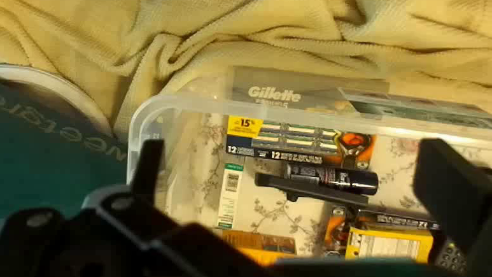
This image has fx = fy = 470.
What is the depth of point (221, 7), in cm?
58.0
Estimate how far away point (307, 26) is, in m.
0.566
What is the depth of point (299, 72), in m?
0.583
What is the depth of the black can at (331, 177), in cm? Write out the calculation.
True size ≈ 12.9 cm
Edges: (285, 172), (378, 184)
Size in pixels = √((378 - 285)² + (184 - 172)²) = 94 px
Depth = focal length × true size / size in pixels = 470 × 12.9 / 94 = 64.5 cm
